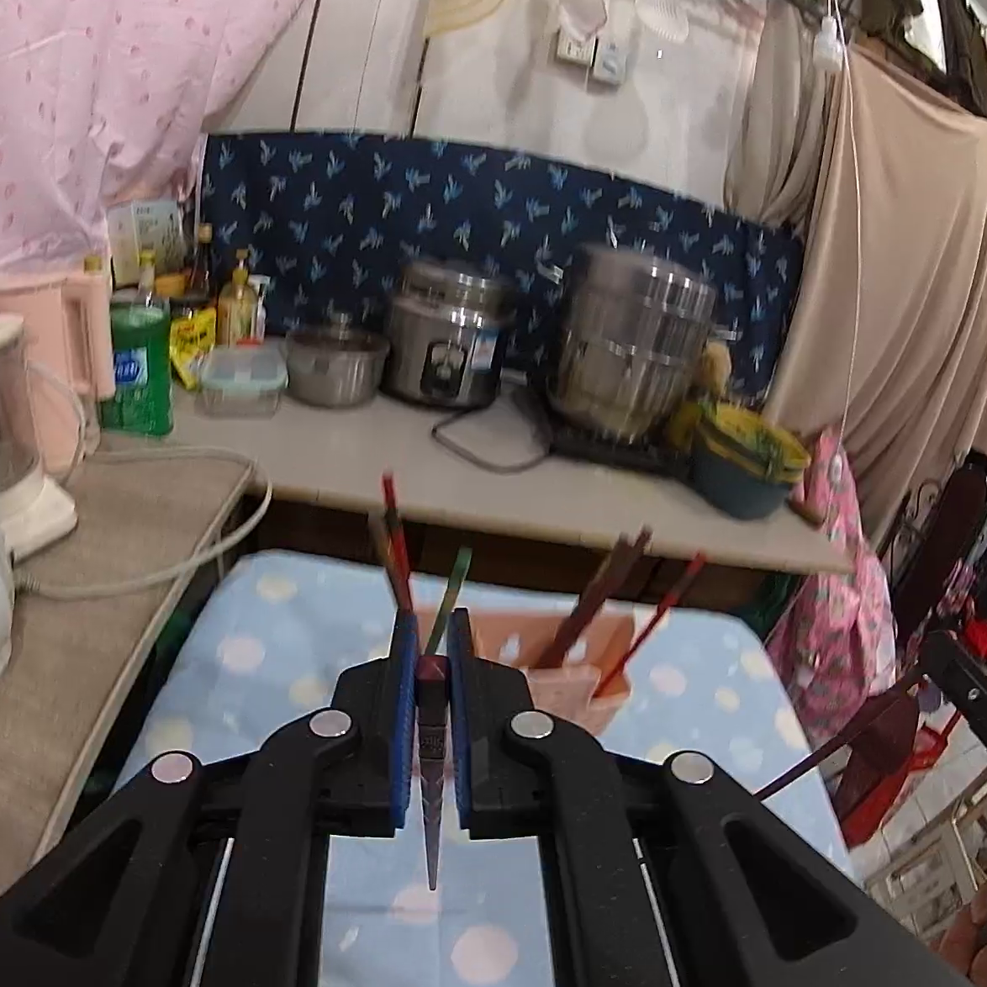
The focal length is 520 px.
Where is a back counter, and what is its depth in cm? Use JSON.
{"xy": [515, 473], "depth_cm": 80.3}
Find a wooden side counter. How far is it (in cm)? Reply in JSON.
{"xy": [95, 616], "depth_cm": 37.7}
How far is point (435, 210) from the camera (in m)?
0.999
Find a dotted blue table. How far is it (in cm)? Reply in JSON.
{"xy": [280, 650], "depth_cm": 47.5}
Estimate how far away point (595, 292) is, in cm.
77.9
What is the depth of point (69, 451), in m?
0.547
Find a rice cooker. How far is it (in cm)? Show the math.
Position in the image: (448, 339)
Endpoints: (435, 407), (458, 264)
Size in the image = sqrt((458 - 435)^2 + (407 - 264)^2) = 145 px
Real size: about 26.1 cm
Depth = focal length * real size / size in the image = 520 * 26.1 / 145 = 93.6 cm
